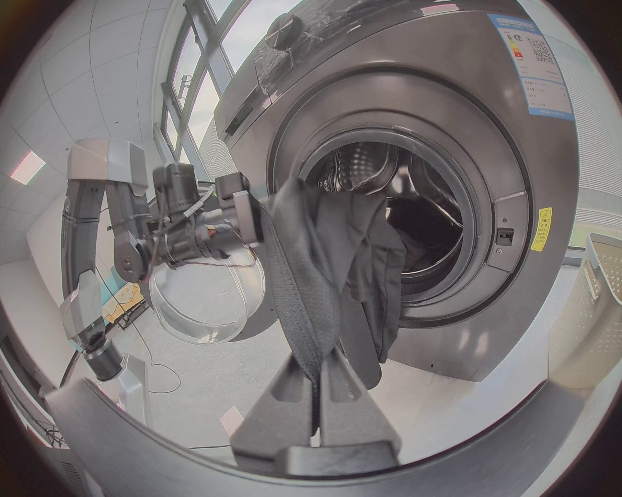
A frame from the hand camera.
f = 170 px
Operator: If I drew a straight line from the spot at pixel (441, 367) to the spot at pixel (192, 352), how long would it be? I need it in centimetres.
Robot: 118.8 cm
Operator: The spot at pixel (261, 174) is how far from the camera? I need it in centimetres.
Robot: 33.0 cm
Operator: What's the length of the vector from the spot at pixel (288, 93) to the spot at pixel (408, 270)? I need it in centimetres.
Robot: 39.9 cm
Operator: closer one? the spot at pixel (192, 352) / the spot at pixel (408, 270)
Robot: the spot at pixel (408, 270)
